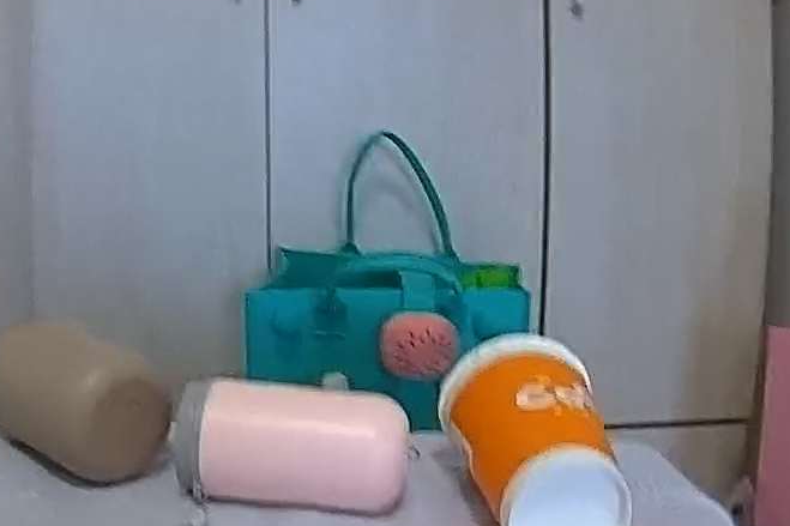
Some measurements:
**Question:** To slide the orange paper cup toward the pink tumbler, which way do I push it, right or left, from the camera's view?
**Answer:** Left.

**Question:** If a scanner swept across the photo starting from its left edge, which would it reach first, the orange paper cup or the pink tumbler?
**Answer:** The pink tumbler.

